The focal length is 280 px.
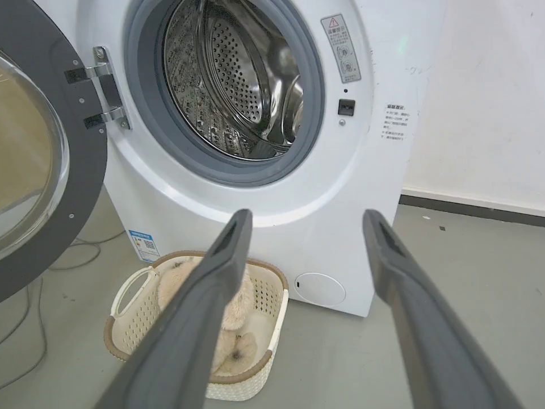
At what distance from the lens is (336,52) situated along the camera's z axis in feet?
1.133

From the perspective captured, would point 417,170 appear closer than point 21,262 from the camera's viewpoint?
No

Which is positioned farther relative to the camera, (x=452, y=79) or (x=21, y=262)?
(x=452, y=79)

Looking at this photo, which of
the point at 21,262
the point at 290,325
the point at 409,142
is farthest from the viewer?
the point at 290,325

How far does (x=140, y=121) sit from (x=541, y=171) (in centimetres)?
105.5

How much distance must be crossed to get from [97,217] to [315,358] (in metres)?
0.866

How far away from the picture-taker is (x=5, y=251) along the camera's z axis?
379 millimetres

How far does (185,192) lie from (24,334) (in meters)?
0.510

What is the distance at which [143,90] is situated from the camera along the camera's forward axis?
49.1 centimetres

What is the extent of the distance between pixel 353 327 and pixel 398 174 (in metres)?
0.398

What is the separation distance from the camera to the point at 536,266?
0.704 metres

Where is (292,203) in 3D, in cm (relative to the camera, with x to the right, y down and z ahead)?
(3.7, -0.1, 50.4)

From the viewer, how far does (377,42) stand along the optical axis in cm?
30.7

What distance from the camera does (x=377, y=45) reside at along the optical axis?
309 mm

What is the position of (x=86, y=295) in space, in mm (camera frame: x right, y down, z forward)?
(-471, 231, 746)

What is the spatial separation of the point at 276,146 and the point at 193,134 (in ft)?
0.995

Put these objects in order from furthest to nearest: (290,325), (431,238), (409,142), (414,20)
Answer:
(431,238) → (290,325) → (409,142) → (414,20)

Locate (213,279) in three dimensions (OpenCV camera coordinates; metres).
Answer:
(-0.016, 0.021, 0.081)

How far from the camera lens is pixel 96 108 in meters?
0.485

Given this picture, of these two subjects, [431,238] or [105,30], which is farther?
[431,238]

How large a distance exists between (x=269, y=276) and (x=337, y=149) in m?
0.293

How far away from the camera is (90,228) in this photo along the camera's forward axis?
0.963 meters

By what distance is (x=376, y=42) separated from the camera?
30.8 cm
